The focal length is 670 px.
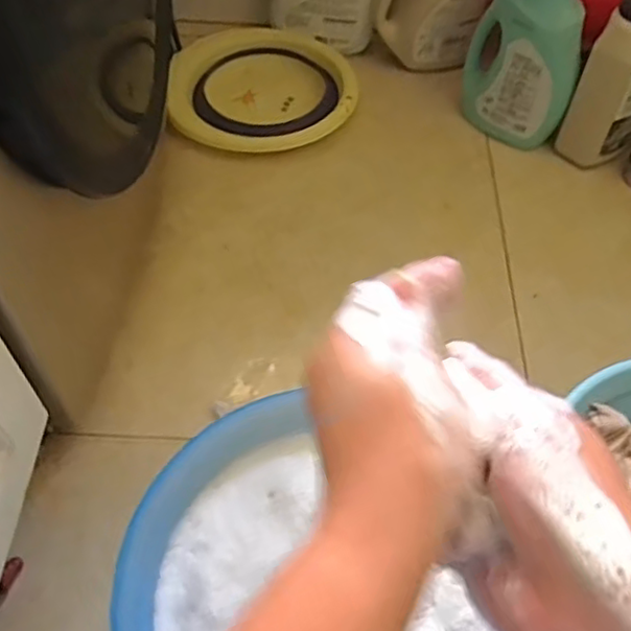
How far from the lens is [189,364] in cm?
81.5

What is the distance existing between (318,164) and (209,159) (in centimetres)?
16.9

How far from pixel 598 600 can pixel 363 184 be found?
2.899 feet

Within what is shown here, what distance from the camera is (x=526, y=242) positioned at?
3.199ft

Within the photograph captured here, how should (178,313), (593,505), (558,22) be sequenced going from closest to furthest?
(593,505) < (178,313) < (558,22)

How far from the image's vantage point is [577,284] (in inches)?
36.93

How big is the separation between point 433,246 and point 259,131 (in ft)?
1.140

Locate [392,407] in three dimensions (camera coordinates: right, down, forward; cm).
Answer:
(2.6, 3.1, 22.6)

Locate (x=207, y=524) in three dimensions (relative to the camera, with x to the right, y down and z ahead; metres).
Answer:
(-0.102, 0.197, 0.632)

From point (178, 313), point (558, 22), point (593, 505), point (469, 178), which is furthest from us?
point (469, 178)

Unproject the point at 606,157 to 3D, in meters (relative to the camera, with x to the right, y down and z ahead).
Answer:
(0.450, -0.245, 1.039)

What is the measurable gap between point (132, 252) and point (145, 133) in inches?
8.14

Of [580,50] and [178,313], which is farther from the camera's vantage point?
[580,50]

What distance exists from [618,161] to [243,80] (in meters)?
0.614

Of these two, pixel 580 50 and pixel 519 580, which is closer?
pixel 519 580

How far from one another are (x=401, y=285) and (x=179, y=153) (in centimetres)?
82.9

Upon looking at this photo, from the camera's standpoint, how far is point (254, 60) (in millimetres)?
1127

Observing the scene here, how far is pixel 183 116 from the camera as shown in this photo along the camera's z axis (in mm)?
1051

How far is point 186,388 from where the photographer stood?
80.0 cm

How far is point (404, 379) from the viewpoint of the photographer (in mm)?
231

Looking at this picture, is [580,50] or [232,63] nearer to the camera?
[580,50]

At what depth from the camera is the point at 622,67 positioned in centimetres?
93.0

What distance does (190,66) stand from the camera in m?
1.092
